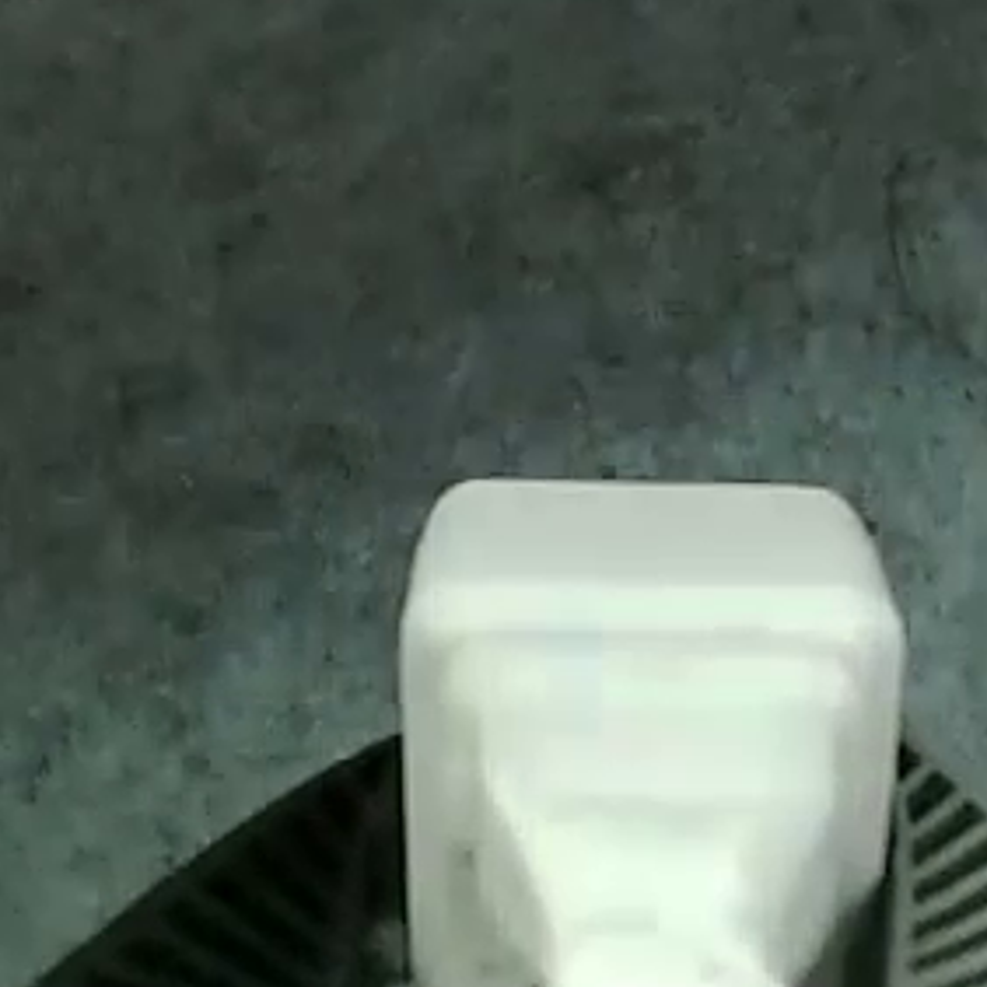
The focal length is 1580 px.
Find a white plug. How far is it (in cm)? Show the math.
Position in the image: (652, 673)
Opposite edges: (411, 883), (873, 883)
Span in pixels = 873 - 411 = 462 px
True span ≈ 3.2 cm
Distance from the camera = focal length · true span / span in pixels = 1580 · 3.2 / 462 = 10.9 cm
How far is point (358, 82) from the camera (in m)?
0.21
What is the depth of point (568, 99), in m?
0.21
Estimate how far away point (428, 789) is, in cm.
10.9
